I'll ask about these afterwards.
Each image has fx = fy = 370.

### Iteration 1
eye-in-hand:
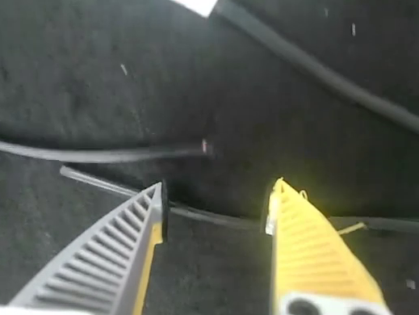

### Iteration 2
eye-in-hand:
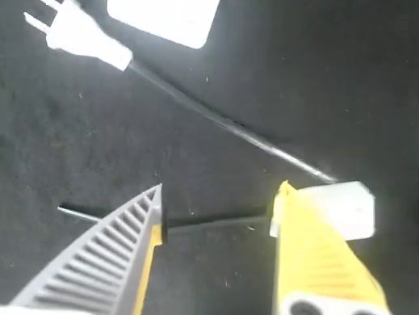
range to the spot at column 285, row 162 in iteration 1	4.7 inches.

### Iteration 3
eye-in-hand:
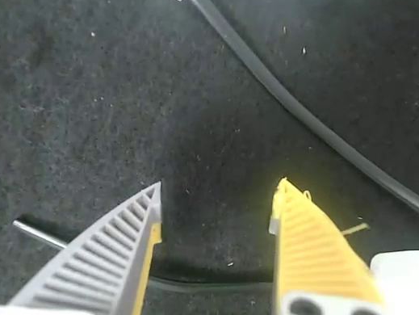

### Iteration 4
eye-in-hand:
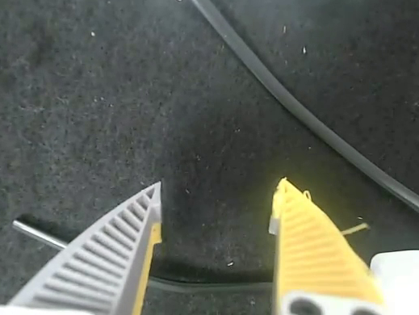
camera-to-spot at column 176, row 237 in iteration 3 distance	5.4 inches.
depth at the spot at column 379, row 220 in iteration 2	9.2 inches.
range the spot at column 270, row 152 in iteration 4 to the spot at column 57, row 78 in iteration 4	3.0 inches.
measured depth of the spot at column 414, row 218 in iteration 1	5.0 inches.
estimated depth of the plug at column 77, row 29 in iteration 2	6.8 inches.
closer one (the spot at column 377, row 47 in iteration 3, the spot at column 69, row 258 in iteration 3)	The spot at column 69, row 258 in iteration 3.
